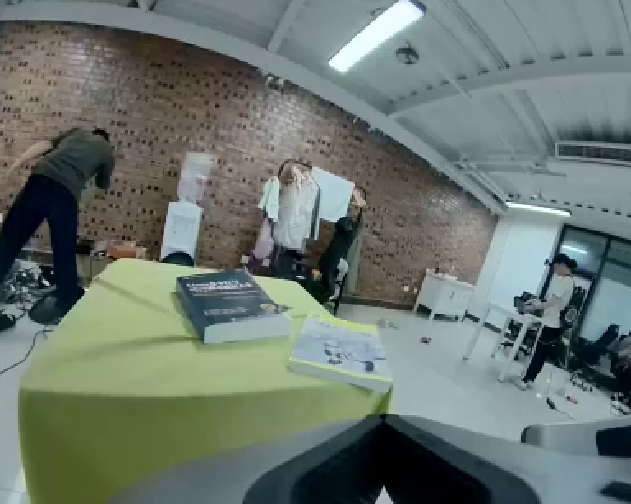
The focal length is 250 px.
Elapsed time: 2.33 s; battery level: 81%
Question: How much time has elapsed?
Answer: The elapsed time is 2.33 s.

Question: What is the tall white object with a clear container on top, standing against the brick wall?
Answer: It is a water dispenser.

Question: Any idea how far the blue book @ 229,304 is from the pale book @ 339,352, in m? Answer in a sentence.
Answer: The distance is about 0.24 metres.

Question: the depth at the spot at 556,169, in m? Tell me briefly.
Answer: 2.12 metres from the camera.

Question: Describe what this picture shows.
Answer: Two books lie on a table with a yellow-green cloth in a room with a brick wall, a clothes rack, a water dispenser and two people in the background, with a dark gripper at the bottom edge.

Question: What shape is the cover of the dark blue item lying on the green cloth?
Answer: Its cover is rectangular.

